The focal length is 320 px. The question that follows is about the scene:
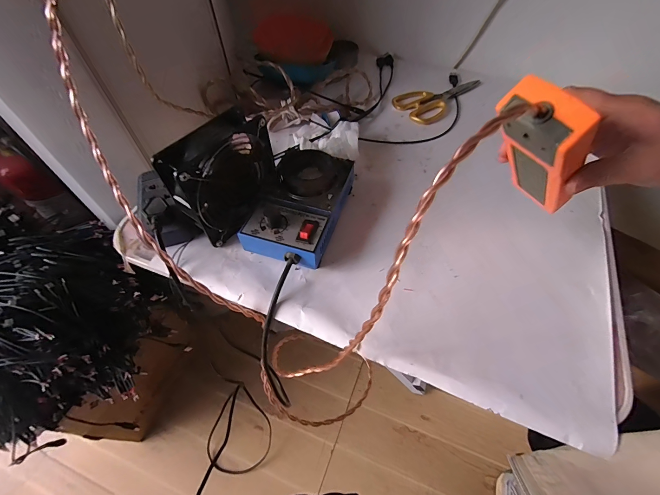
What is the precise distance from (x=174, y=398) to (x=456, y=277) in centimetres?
71.0

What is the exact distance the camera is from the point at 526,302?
339mm

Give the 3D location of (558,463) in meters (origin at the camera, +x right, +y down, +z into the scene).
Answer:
(0.215, 0.203, 0.288)

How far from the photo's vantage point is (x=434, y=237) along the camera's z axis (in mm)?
387

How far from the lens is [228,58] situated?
0.542 meters

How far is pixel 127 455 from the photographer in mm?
700

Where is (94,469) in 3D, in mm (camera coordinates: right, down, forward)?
(-507, 479, 687)

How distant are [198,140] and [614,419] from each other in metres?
0.472

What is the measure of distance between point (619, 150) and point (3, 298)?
29.62 inches

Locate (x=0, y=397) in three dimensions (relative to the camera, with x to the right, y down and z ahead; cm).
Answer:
(-45.8, 20.9, 44.8)

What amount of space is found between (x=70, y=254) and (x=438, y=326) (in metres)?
0.569

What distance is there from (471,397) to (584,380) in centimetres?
11.1

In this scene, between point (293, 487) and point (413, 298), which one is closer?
point (413, 298)

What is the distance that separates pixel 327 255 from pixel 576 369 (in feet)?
0.905

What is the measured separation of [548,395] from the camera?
0.932 feet

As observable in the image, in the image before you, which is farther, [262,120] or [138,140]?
[138,140]

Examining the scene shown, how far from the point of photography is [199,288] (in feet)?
1.013

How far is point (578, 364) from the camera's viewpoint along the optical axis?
0.299 metres

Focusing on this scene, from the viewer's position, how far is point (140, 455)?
27.53 inches

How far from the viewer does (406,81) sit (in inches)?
24.73

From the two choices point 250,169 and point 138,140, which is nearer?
point 250,169

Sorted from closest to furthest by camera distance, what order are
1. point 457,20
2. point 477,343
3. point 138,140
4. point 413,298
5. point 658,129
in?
point 658,129 < point 477,343 < point 413,298 < point 138,140 < point 457,20

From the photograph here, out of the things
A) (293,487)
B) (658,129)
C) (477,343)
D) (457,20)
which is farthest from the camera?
(293,487)
